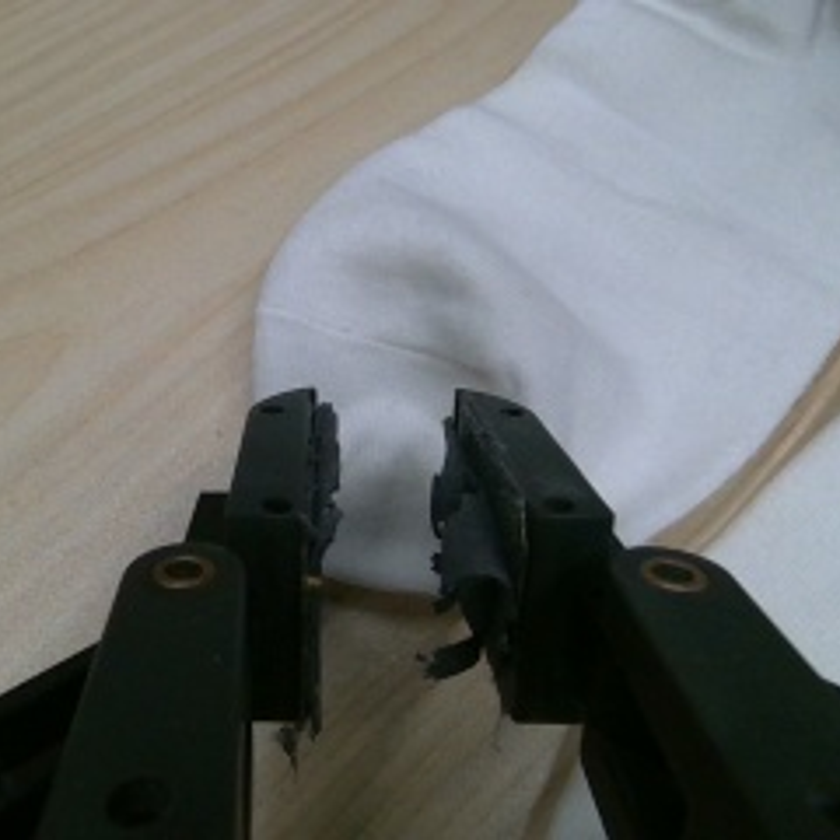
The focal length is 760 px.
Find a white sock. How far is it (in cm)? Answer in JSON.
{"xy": [607, 253], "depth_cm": 14.0}
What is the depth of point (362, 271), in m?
0.115
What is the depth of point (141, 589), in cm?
6.6
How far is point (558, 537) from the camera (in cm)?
7.0
